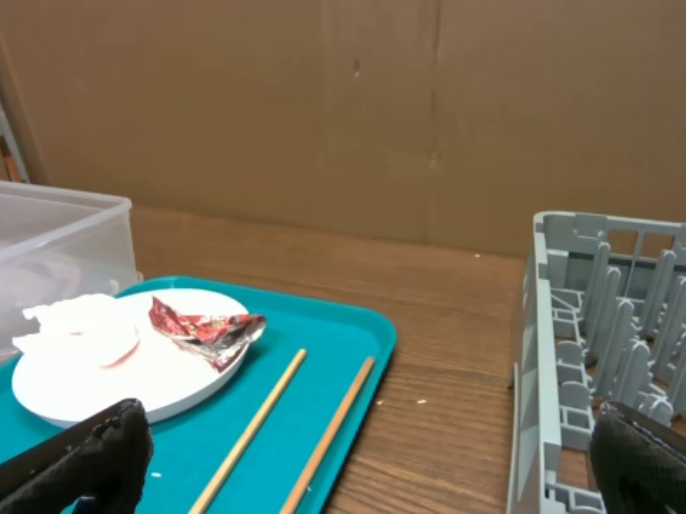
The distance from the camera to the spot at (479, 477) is 30 centimetres.
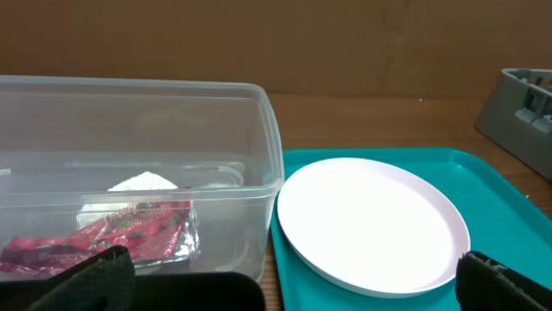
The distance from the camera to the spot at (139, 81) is 35 centimetres.
